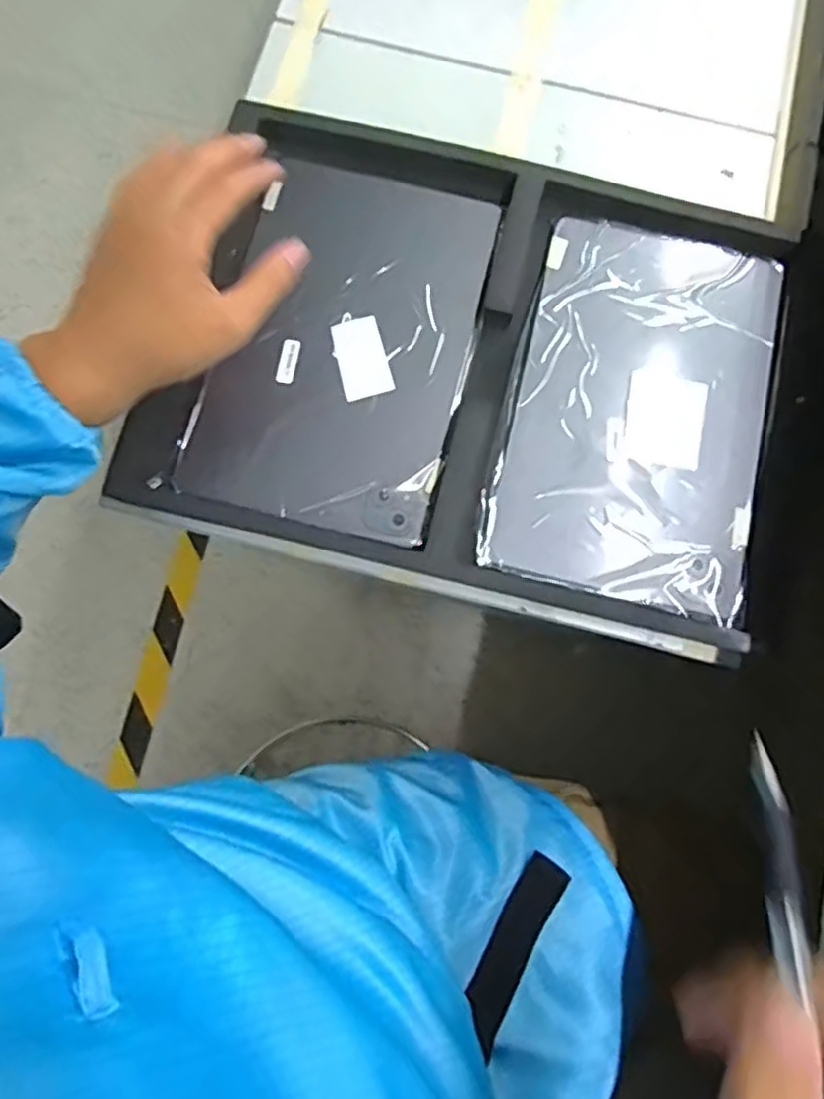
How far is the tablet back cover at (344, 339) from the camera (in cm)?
49.0
